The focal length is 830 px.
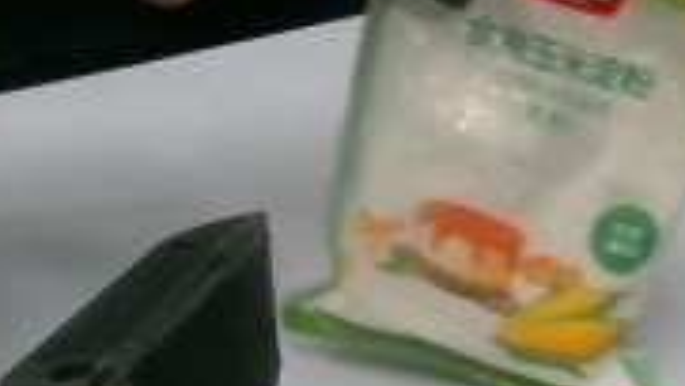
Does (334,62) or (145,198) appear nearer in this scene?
(145,198)

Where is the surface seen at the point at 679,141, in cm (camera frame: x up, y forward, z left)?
(1.8, 27.2, -11.7)

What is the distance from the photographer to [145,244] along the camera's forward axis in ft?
1.445

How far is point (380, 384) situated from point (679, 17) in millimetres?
182

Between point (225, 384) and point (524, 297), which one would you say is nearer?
point (225, 384)

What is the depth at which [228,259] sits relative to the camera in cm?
8.6

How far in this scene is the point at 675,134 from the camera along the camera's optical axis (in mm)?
272

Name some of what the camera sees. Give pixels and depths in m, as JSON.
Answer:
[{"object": "pouch", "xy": [562, 134], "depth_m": 0.281}]

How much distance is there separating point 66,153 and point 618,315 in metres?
0.369

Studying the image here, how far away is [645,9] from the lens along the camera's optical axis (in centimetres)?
26.1

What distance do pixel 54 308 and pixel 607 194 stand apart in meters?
0.253

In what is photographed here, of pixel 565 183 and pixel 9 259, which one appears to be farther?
pixel 9 259

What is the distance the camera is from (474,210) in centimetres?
29.5

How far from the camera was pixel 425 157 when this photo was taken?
0.296 m

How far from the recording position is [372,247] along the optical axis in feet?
1.015

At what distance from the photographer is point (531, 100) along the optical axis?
281 millimetres

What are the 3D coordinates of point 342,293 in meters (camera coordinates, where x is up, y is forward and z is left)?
(-0.038, 0.318, -0.001)

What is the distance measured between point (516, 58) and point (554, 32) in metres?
0.016
